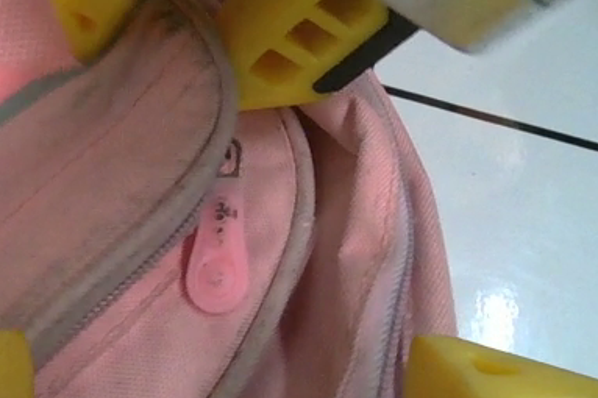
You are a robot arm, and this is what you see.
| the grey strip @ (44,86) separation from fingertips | 8 cm |
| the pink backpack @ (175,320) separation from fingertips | 4 cm |
